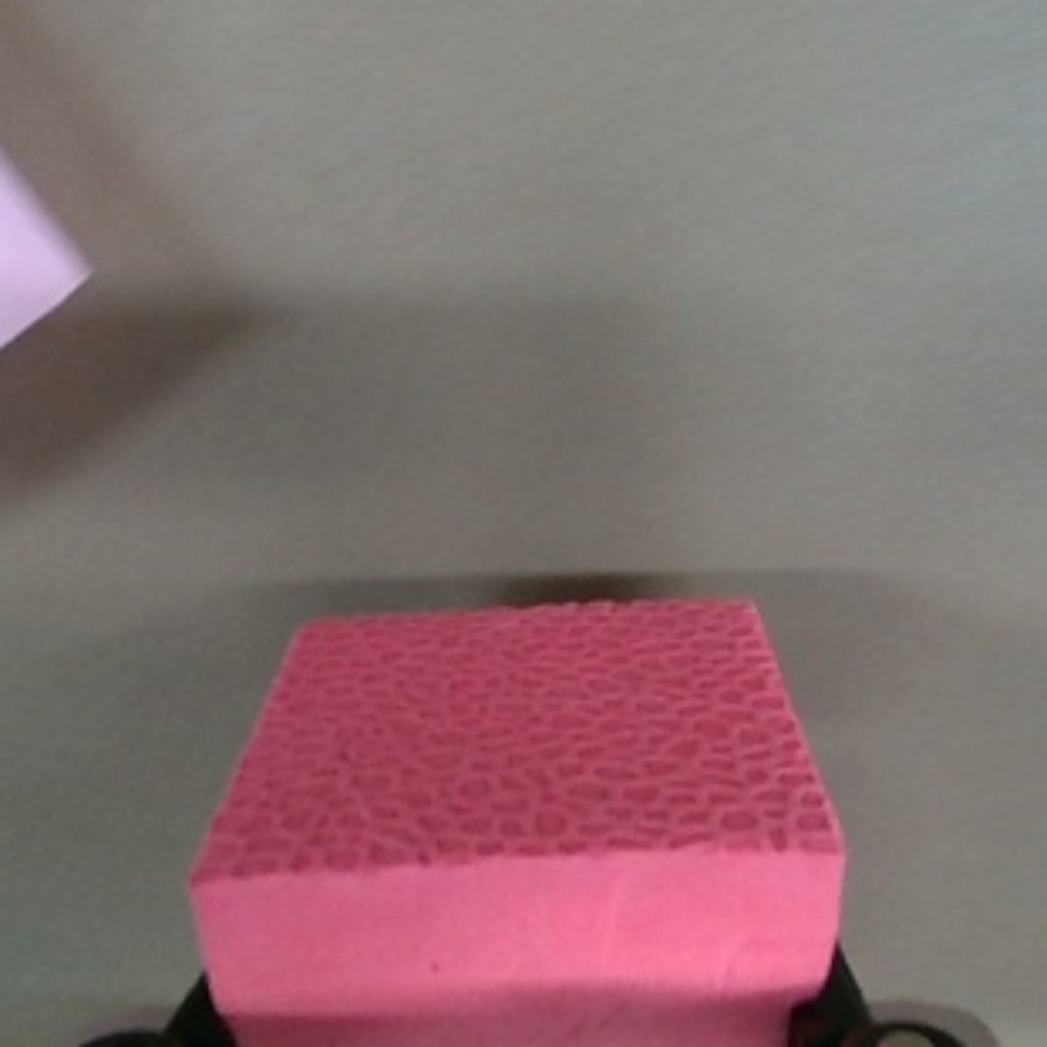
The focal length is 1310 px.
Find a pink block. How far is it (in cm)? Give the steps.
Location: (516, 887)
Edge pixels: (200, 930), (836, 930)
Apparent size = 836 − 200 = 636 px
Real size ≈ 5.9 cm
Distance from the camera = focal length × real size / apparent size = 1310 × 5.9 / 636 = 12.2 cm
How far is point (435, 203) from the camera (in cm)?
19.7
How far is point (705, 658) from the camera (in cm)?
16.0
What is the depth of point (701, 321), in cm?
19.7
